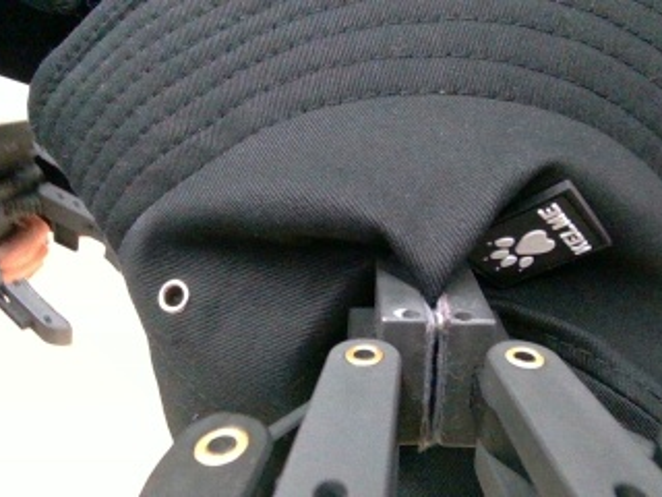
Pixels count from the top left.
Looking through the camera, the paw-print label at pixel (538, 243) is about 89 mm away.
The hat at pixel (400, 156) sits 85 mm from the camera.
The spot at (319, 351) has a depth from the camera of 90 mm.
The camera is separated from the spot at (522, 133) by 84 mm.
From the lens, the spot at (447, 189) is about 83 mm away.
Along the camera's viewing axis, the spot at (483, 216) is 80 mm out.
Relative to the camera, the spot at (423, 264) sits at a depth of 81 mm.
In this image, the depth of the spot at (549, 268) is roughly 92 mm.
